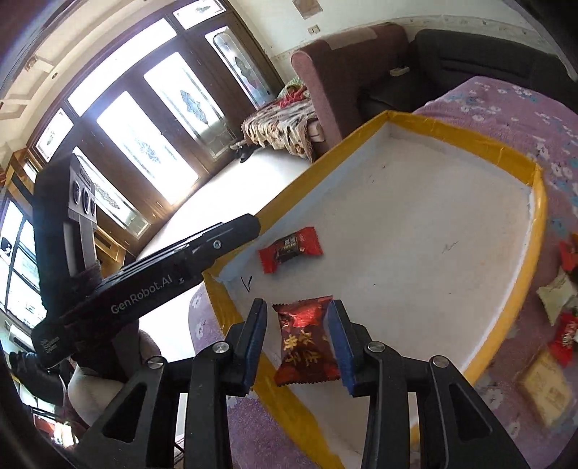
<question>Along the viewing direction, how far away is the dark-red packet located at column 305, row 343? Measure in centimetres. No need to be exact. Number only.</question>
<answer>14</answer>
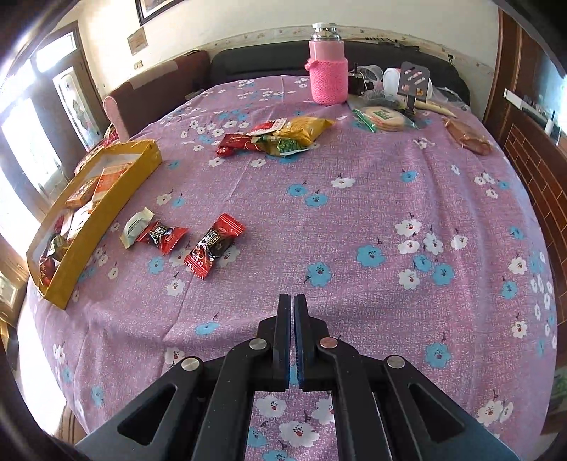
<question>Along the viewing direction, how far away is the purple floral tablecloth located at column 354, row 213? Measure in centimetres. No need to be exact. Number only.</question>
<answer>21</answer>
